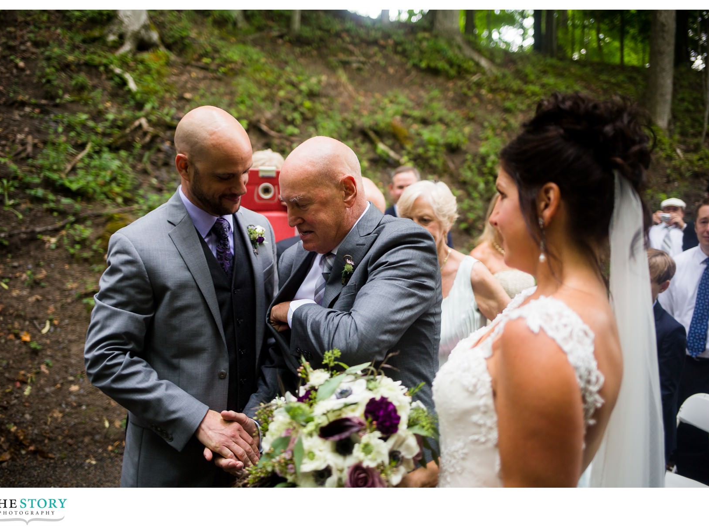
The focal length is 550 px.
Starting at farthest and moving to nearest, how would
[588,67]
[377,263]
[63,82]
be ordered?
[588,67] > [63,82] > [377,263]

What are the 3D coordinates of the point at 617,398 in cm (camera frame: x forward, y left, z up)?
(165, -78, -39)

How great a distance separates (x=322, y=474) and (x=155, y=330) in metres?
1.00

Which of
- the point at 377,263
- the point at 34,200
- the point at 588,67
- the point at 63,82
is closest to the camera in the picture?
the point at 377,263

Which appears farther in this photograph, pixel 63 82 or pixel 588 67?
pixel 588 67

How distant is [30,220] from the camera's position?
5.97m

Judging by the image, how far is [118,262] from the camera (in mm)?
2151

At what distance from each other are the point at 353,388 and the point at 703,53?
11.4 metres

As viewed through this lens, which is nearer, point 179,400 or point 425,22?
point 179,400

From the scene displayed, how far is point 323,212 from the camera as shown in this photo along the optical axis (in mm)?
2214

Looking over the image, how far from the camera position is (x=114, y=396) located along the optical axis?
214cm

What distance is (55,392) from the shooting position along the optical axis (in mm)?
4911

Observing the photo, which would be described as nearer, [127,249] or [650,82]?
[127,249]

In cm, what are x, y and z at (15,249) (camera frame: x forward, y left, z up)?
(574, 353, 17)

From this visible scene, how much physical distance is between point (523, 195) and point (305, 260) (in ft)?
3.45

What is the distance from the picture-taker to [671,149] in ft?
33.1

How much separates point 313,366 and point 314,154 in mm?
823

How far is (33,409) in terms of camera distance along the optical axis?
15.6 feet

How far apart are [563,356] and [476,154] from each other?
846cm

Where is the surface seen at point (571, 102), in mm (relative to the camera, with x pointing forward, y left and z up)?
(1647, -641, 483)

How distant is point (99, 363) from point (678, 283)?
421 centimetres

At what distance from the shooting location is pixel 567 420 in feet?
4.80

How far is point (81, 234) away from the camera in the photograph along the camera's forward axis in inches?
237
